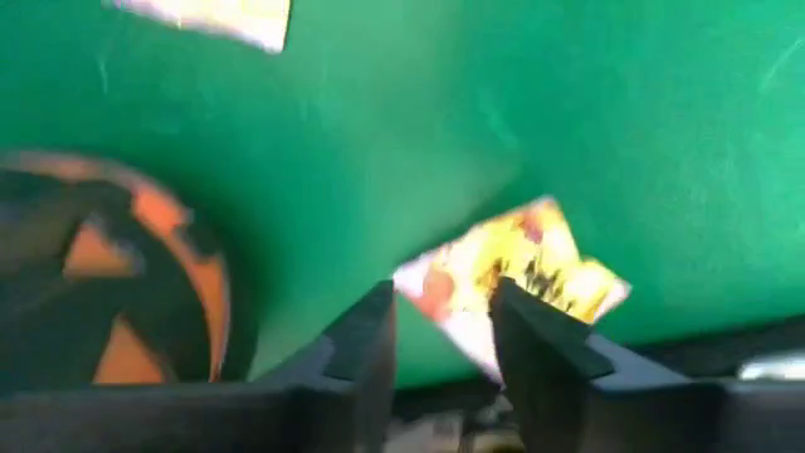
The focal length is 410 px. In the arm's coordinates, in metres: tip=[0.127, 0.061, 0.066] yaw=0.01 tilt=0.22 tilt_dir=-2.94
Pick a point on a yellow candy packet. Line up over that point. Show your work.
Yellow candy packet: pixel (518, 247)
Going straight down, the gripper lands at: (470, 205)
Error right in the image ≈ 0.021 m
Error up in the image ≈ -0.012 m
Image right, in the arm's axes = (cos(yaw), sin(yaw)) = (cos(0.01), sin(0.01)) = (1.000, 0.010)
Image up, in the arm's axes = (-sin(yaw), cos(yaw)) = (-0.010, 1.000)
Move = error right × image right + error up × image up = 0.021 × (1.000, 0.010) + (-0.012) × (-0.010, 1.000) = (0.021, -0.012) m
Target = tip + move = (0.127, 0.061) + (0.021, -0.012) = (0.148, 0.049) m
Length of the move = √(0.021² + (-0.012)²) = 0.024 m
Lined up to begin with (within 0.02 m)? 0.024 ≥ 0.02, so no
